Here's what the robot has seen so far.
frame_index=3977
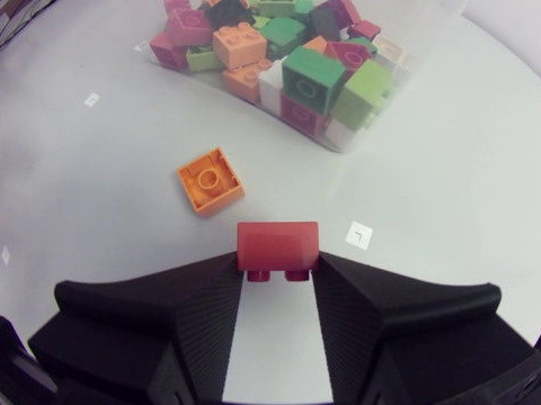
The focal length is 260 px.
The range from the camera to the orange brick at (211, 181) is 6.3in.
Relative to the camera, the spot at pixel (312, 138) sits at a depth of 7.1in.
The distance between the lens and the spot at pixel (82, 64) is 9.0in.
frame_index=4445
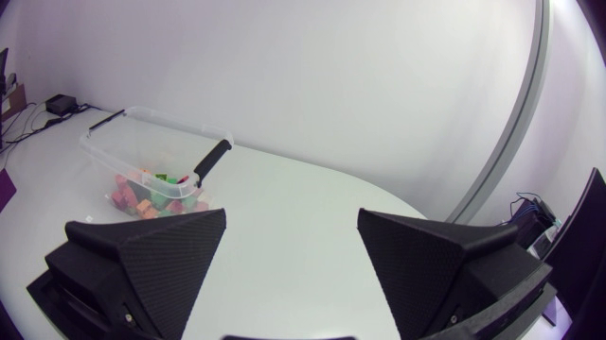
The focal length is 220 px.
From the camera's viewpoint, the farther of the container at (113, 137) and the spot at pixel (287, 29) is the spot at pixel (287, 29).
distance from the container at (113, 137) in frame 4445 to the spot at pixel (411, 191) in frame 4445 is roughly 38.5in
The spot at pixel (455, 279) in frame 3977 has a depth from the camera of 5.9in.
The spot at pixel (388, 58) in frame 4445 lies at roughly 21.1in from the camera.
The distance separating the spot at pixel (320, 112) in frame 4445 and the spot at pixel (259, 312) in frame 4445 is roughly 21.7in.
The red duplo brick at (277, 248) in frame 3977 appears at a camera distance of 3.7in.
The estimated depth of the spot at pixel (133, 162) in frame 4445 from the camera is 16.7in.
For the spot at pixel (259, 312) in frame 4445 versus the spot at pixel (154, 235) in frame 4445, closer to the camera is the spot at pixel (154, 235) in frame 4445.
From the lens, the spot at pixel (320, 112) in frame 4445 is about 25.4in away.
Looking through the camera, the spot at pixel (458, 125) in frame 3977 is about 7.5in away.
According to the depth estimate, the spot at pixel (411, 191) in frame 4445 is 30.4in from the camera.
